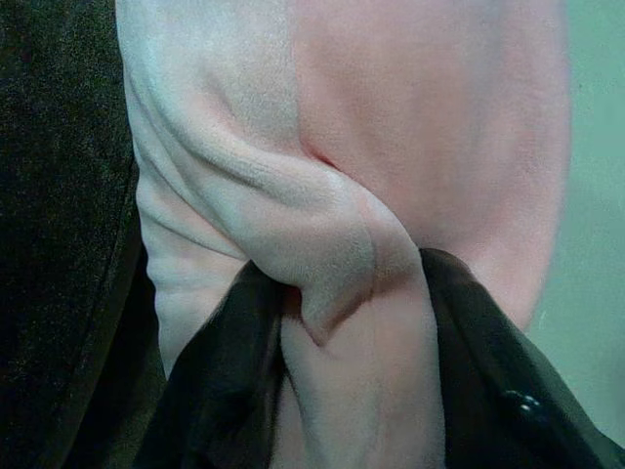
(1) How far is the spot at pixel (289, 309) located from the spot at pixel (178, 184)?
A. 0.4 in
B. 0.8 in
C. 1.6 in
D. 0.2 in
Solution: C
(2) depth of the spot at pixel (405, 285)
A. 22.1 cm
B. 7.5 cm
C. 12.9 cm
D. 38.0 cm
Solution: B
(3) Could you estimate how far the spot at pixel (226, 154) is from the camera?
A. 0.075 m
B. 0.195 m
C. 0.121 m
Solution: A
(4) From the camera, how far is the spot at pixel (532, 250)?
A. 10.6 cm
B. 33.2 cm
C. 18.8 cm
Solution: A
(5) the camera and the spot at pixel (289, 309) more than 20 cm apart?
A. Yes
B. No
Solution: B
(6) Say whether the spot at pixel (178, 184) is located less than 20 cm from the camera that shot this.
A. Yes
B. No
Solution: A
